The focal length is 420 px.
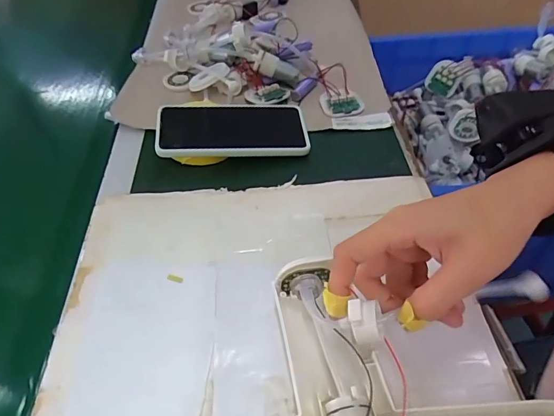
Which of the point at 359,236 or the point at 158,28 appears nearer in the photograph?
the point at 359,236

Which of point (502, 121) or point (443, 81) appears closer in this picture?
point (502, 121)

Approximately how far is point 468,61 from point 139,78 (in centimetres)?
50.5

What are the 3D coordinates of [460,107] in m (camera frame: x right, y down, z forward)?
(0.263, -0.143, 0.628)

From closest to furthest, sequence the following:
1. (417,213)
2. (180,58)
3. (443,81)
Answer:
(417,213) → (180,58) → (443,81)

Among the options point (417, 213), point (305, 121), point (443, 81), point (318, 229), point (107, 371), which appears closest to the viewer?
point (417, 213)

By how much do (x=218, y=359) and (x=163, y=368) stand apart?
0.042 metres

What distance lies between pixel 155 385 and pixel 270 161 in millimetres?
263

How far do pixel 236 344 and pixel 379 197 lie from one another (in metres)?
0.205

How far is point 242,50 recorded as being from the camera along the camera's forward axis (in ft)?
1.842

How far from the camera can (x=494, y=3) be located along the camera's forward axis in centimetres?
90.0

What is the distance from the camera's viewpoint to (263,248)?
1.259 feet

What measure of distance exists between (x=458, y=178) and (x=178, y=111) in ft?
1.274

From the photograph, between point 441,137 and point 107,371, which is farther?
point 441,137

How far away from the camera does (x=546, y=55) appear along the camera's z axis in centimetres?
67.3

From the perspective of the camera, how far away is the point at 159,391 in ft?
0.958

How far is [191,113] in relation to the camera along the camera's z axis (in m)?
0.499

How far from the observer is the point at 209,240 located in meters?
0.393

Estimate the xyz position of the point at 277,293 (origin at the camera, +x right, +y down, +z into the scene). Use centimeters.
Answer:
(0.0, 6.6, 31.7)

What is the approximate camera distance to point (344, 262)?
10.41 inches

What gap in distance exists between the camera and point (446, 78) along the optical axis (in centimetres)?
70.3

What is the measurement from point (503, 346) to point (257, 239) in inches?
8.53

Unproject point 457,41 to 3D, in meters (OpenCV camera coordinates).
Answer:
(0.299, -0.275, 0.732)
